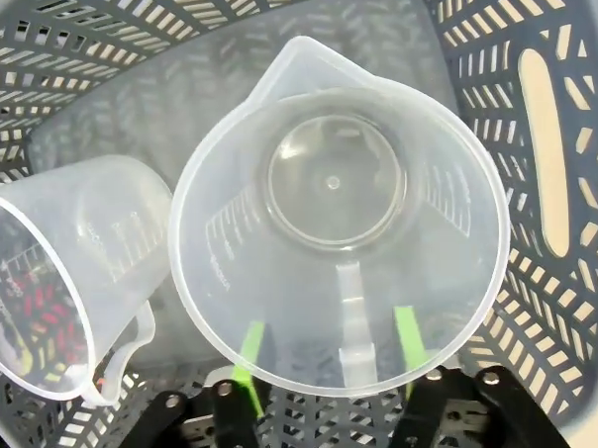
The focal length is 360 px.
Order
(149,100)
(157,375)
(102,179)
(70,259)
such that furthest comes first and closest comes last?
(157,375) → (149,100) → (102,179) → (70,259)

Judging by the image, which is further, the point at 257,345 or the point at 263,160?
the point at 263,160

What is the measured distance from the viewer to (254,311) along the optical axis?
128 mm

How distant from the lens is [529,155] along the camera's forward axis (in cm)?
12.9

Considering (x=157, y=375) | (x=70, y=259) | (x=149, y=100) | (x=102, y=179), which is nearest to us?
(x=70, y=259)

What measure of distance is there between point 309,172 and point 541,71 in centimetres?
16.3

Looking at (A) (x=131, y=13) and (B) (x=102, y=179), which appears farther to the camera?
(B) (x=102, y=179)

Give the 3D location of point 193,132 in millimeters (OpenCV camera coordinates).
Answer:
(-60, -53, 196)

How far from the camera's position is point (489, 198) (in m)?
0.089

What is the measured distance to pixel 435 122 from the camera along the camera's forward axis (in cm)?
8.6

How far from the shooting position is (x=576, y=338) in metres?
0.114

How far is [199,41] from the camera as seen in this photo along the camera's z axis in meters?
0.180

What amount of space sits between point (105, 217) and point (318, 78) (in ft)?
0.340

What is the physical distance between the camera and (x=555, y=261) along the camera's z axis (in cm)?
12.6

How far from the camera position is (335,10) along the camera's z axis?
6.76 inches

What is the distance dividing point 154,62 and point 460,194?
0.178 m

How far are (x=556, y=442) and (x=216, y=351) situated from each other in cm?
21.6

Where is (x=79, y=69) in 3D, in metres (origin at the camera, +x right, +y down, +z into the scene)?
(-0.114, -0.081, 0.151)

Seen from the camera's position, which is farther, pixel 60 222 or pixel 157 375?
pixel 157 375

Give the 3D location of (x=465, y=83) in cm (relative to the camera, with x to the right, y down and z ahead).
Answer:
(8.6, -7.4, 16.4)

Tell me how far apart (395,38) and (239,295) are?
0.155 meters

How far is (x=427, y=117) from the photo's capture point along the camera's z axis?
3.42 inches

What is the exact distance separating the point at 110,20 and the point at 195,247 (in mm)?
104
